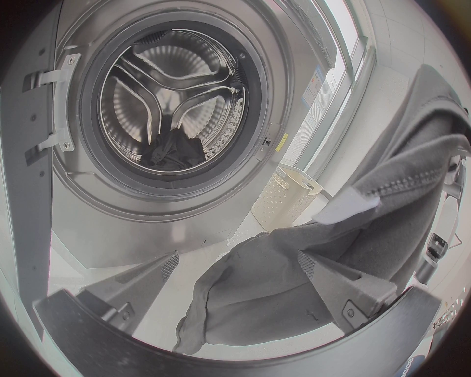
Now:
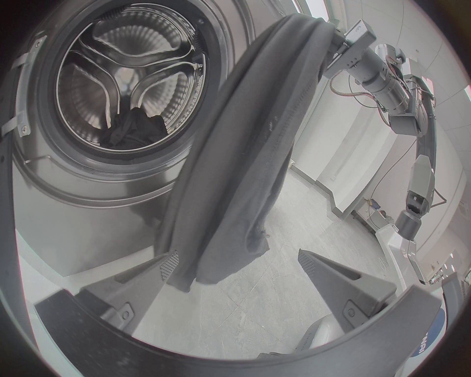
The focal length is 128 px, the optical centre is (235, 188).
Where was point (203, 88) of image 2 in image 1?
[243, 117]
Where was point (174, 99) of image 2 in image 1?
[211, 120]
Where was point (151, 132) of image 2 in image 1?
[190, 154]
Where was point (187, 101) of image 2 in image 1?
[223, 123]
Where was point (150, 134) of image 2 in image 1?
[189, 157]
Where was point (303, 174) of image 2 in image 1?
[330, 198]
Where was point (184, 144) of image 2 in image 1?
[222, 173]
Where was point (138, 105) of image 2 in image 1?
[178, 125]
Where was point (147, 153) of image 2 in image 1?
[186, 176]
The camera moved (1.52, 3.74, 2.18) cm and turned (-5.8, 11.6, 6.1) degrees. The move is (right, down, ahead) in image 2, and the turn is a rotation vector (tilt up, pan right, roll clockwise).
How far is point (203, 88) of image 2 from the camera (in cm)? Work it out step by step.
In image 1: (243, 117)
Lens distortion: too large to triangulate
Depth by eye ≈ 24.0 cm
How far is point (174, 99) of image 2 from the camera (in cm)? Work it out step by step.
In image 1: (211, 120)
Lens distortion: too large to triangulate
Depth by eye ≈ 41.4 cm
